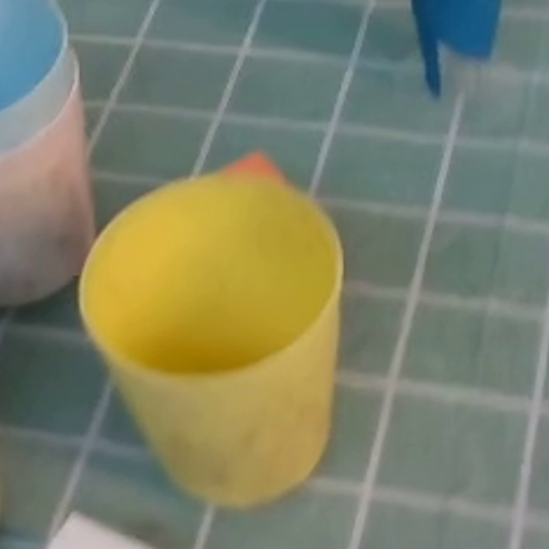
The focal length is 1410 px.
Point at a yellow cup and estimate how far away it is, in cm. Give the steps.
Location: (216, 342)
Opposite edges: (164, 185), (310, 478)
Size in pixels = √((310 − 164)² + (478 − 185)²) = 327 px
Physical size ≈ 11.0 cm
Distance = focal length × physical size ÷ size in pixels = 1410 × 11.0 ÷ 327 = 47.4 cm
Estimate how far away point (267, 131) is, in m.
0.60
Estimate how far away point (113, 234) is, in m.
0.44
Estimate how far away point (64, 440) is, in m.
0.50
